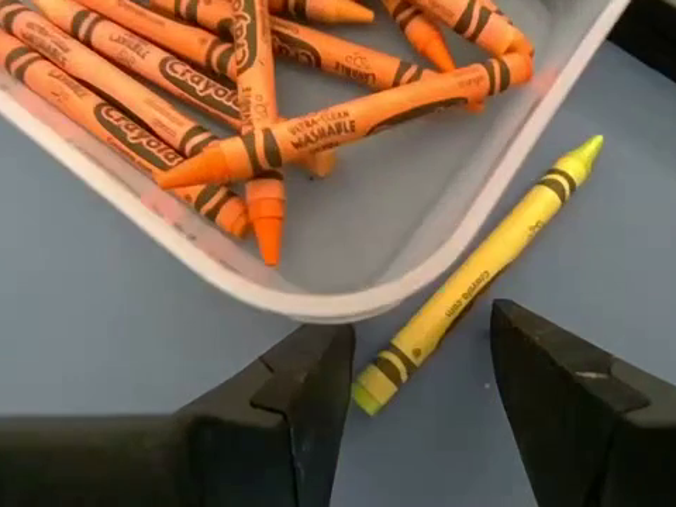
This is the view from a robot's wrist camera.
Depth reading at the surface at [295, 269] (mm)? 107 millimeters
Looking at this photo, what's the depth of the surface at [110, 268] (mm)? 107 millimeters
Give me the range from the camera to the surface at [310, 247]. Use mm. 108 millimeters
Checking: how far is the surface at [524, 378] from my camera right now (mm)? 84 millimeters
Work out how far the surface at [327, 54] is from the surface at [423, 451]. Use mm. 95 millimeters
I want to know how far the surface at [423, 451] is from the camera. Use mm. 98 millimeters
